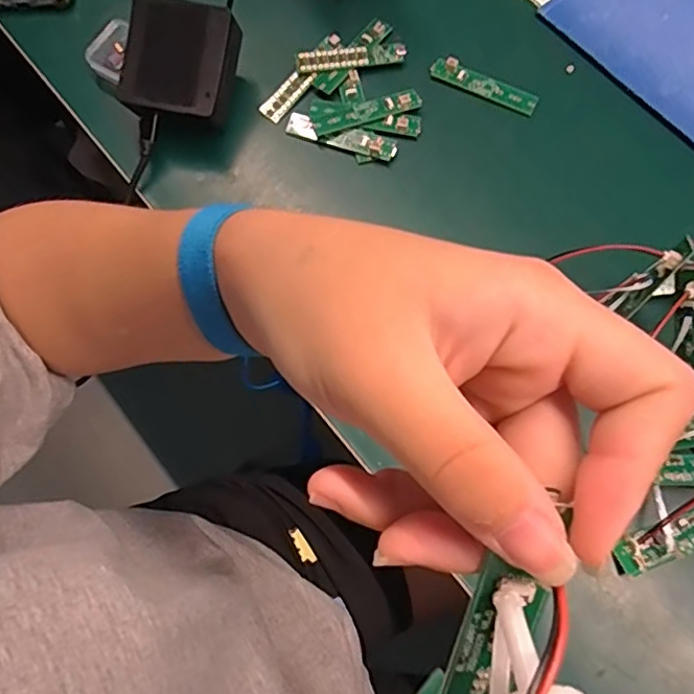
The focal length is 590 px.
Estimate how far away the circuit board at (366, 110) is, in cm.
44.3
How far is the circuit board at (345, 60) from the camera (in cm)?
45.7
